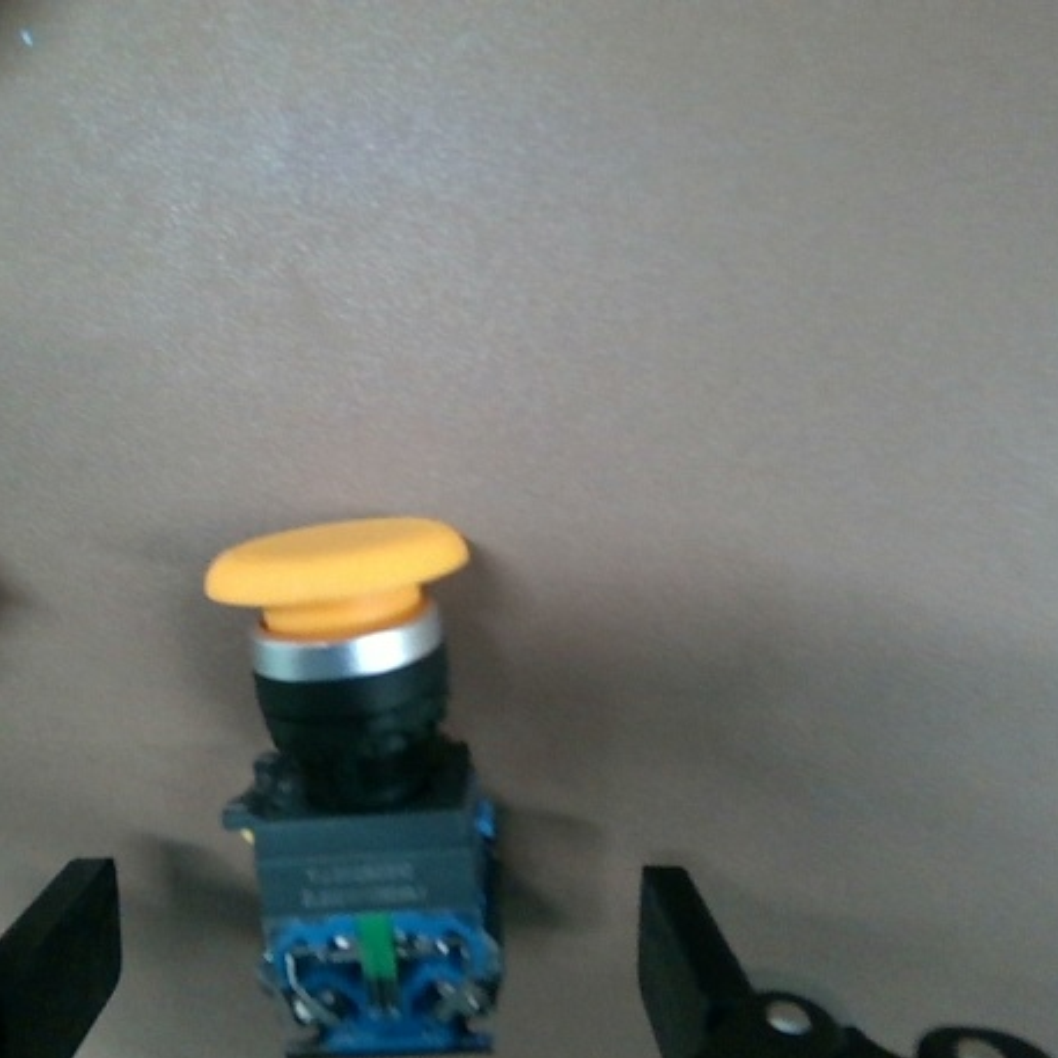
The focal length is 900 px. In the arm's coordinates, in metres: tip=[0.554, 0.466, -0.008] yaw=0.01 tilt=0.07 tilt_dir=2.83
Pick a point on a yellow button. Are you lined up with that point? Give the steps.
Yellow button: at (350, 577)
Spot straight below the gripper: (386, 885)
Error right in the image ≈ 0.001 m
Error up in the image ≈ 0.061 m
Image right, in the arm's axes = (cos(yaw), sin(yaw)) = (cos(0.01), sin(0.01)) = (1.000, 0.010)
Image up, in the arm's axes = (-sin(yaw), cos(yaw)) = (-0.010, 1.000)
Move = error right · image right + error up · image up = 0.001 · (1.000, 0.010) + 0.061 · (-0.010, 1.000) = (0.000, 0.061) m
Goal = tip + move = (0.554, 0.466) + (0.000, 0.061) = (0.554, 0.527) m
Length of the move = √(0.000² + 0.061²) = 0.061 m
Lined up (within 0.02 m)? 0.061 ≥ 0.02, so no
